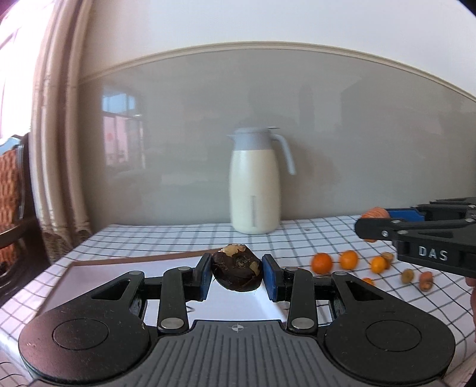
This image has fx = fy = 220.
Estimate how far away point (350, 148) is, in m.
0.64
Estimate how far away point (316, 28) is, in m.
0.55
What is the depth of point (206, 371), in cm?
4.2
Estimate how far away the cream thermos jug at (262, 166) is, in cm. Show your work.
True span ≈ 26.9 cm
Edges: (262, 128), (262, 233)
Span in pixels = 233 - 128 = 105 px
Depth = focal length * true span / span in pixels = 220 * 26.9 / 105 = 56.4 cm
